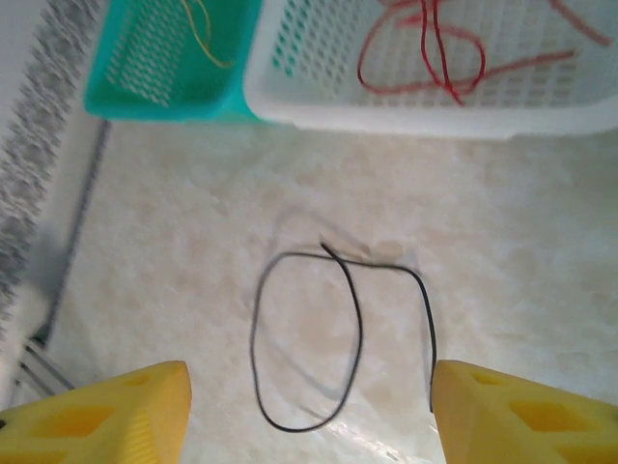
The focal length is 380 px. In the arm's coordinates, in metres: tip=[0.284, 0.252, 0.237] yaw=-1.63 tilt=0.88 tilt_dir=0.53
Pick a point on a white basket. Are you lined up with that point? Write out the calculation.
White basket: at (301, 81)
Going straight down, the gripper lands at: (479, 346)
Offset right in the image ≈ -0.108 m
Offset up in the image ≈ 0.220 m
Image right, in the arm's axes = (cos(yaw), sin(yaw)) = (cos(-1.63), sin(-1.63)) = (-0.059, -0.998)
Image up, in the arm's axes = (-sin(yaw), cos(yaw)) = (0.998, -0.059)
Move = offset right × image right + offset up × image up = -0.108 × (-0.059, -0.998) + 0.220 × (0.998, -0.059) = (0.226, 0.095) m
New position = tip + move = (0.284, 0.252) + (0.226, 0.095) = (0.510, 0.347) m
Distance to move = √(0.226² + 0.095²) = 0.245 m
Lined up (within 0.02 m)? 0.245 ≥ 0.02, so no
